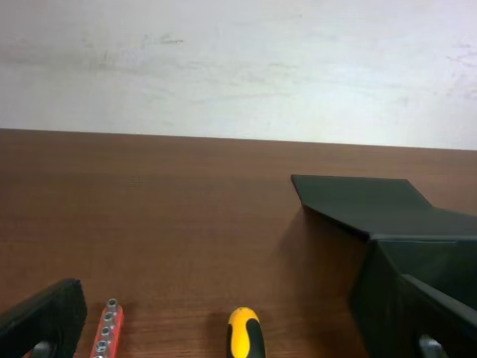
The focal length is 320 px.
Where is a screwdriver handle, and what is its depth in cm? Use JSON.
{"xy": [243, 334], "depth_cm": 23.9}
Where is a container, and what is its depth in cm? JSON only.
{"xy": [462, 268], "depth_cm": 29.8}
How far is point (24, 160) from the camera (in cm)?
48.9
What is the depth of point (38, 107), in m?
0.57
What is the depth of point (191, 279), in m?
0.32
